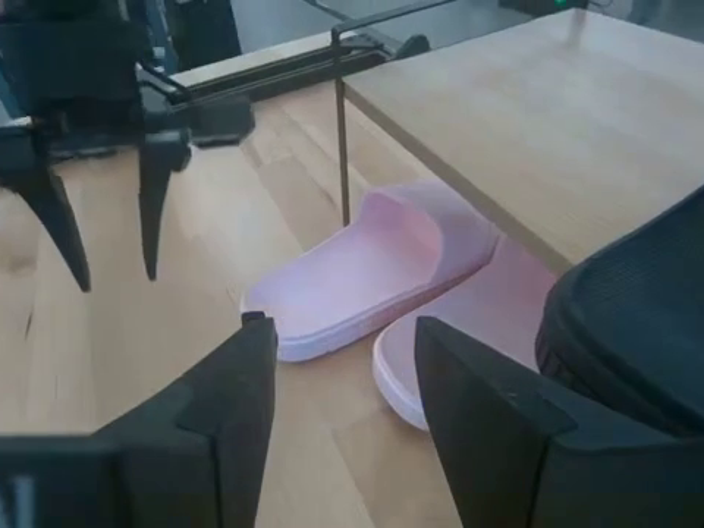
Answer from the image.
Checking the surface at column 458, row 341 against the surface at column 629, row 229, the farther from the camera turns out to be the surface at column 629, row 229.
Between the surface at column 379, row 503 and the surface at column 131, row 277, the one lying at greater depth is the surface at column 131, row 277.
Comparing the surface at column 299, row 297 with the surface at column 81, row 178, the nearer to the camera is the surface at column 299, row 297.
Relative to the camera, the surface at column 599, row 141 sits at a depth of 243 mm.
